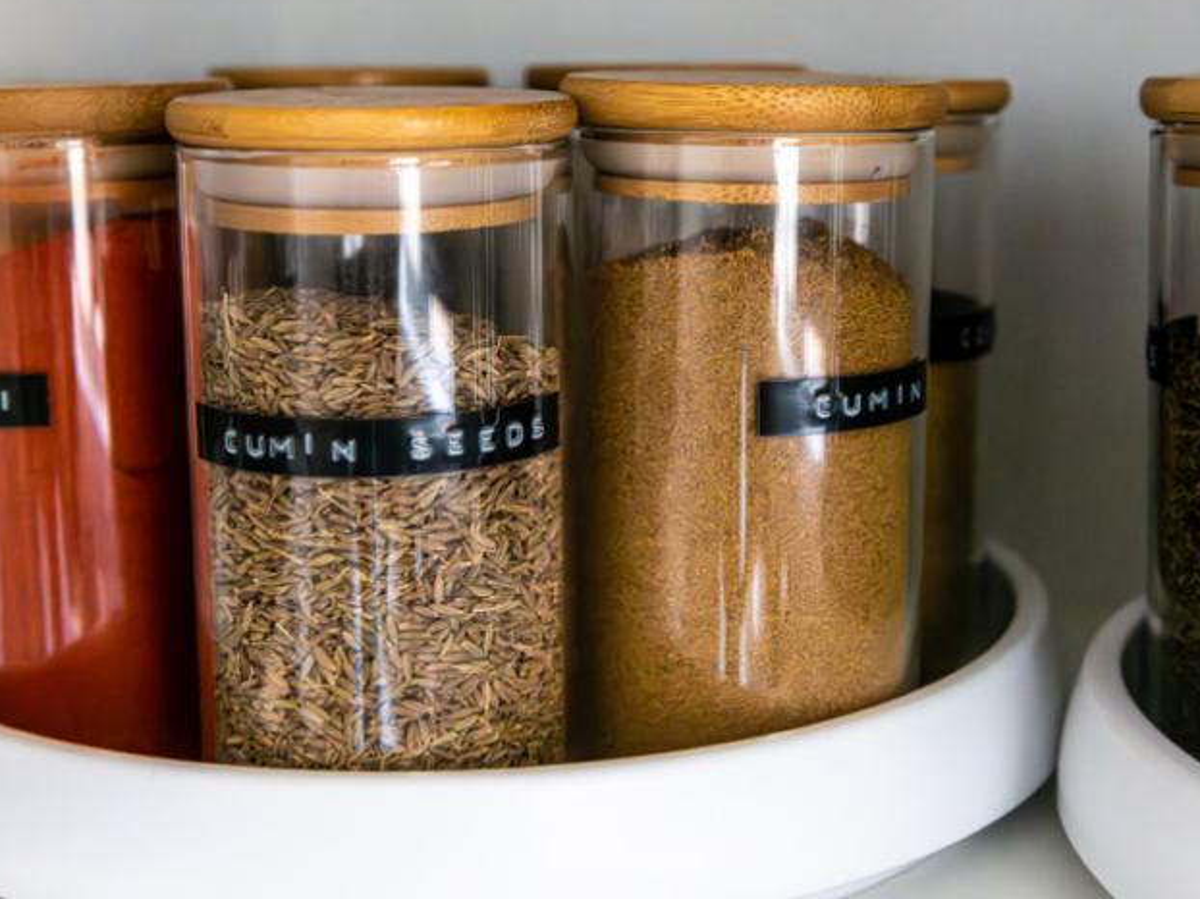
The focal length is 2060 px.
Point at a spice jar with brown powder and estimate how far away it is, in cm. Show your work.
Position in the image: (747, 398)
Edge pixels: (718, 741), (766, 72)
Size in pixels = √((766 − 718)² + (741 − 72)²) = 671 px
True size ≈ 10.9 cm
Depth = focal length × true size ÷ size in pixels = 2060 × 10.9 ÷ 671 = 33.5 cm
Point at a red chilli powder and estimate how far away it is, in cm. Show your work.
Position in the image: (56, 496)
Edge pixels: (56, 737), (60, 236)
Size in pixels = √((60 − 56)² + (737 − 236)²) = 501 px
True size ≈ 8.7 cm
Depth = focal length × true size ÷ size in pixels = 2060 × 8.7 ÷ 501 = 35.8 cm
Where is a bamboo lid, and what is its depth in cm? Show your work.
Position in the image: (369, 118)
Edge pixels: (166, 118), (573, 118)
Size in pixels = 573 − 166 = 407 px
True size ≈ 6.1 cm
Depth = focal length × true size ÷ size in pixels = 2060 × 6.1 ÷ 407 = 30.9 cm
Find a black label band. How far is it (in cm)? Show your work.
Position in the image: (377, 440)
Edge pixels: (199, 444), (554, 436)
Size in pixels = √((554 − 199)² + (444 − 436)²) = 355 px
True size ≈ 5.4 cm
Depth = focal length × true size ÷ size in pixels = 2060 × 5.4 ÷ 355 = 31.3 cm
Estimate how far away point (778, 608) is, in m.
0.33
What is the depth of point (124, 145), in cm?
35.3
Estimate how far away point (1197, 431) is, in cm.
35.1
